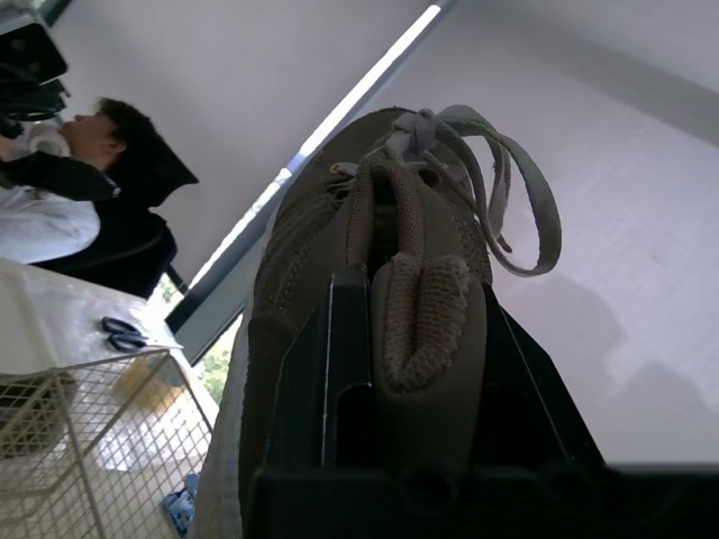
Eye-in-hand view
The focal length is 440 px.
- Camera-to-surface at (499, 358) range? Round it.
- 3 inches
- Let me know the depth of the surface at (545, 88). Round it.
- 36 inches
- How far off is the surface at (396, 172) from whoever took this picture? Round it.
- 4 inches
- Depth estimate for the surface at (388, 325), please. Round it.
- 3 inches
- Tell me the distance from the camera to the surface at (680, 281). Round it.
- 31 inches
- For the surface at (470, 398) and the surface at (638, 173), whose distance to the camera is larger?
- The surface at (638, 173)
